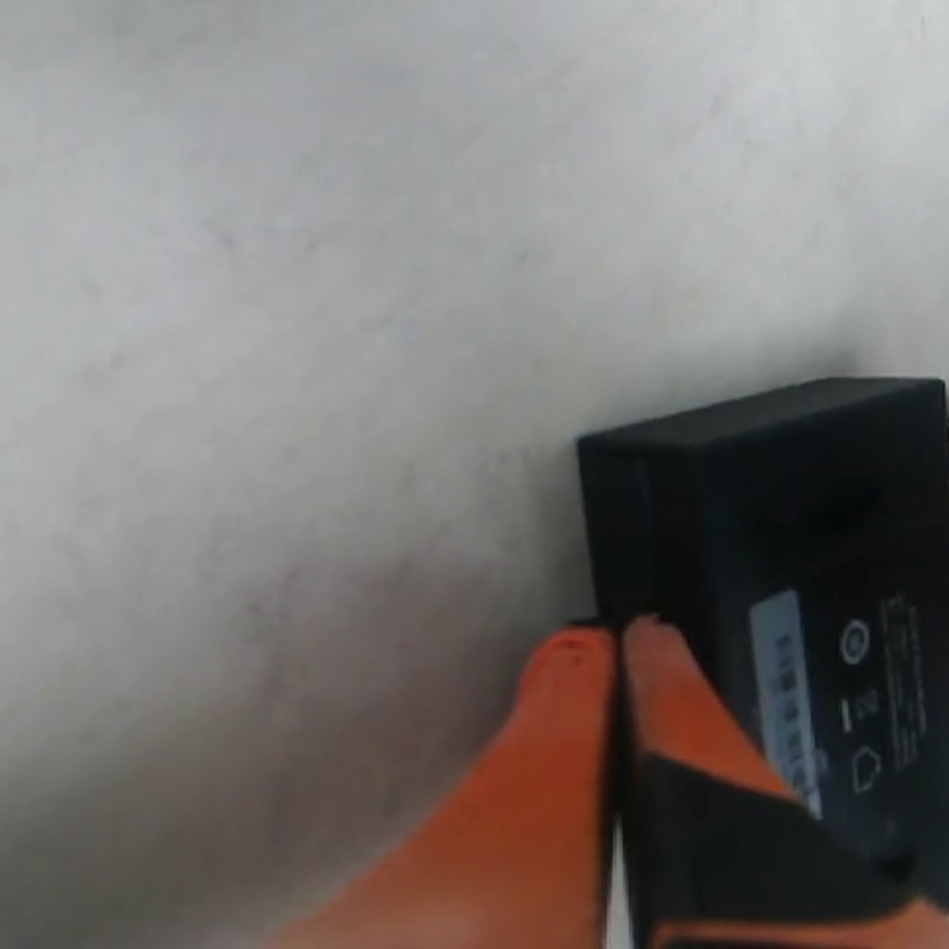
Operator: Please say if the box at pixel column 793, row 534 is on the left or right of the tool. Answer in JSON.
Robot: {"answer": "right"}
